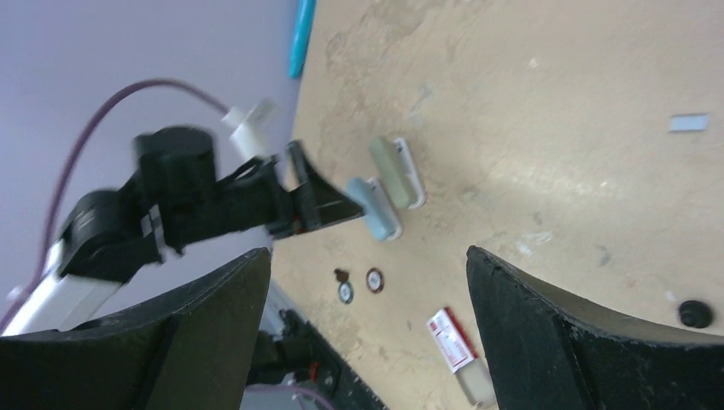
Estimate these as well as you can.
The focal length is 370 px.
Q1. Need depth of the spot at pixel (553, 162) from the camera.
A1. 37 cm

Q2. Camera-to-spot at pixel (168, 157) range?
A2. 32 cm

Q3. Is the spot at pixel (354, 385) nearer than 28 cm to the camera or not? (Y/N)
A3. N

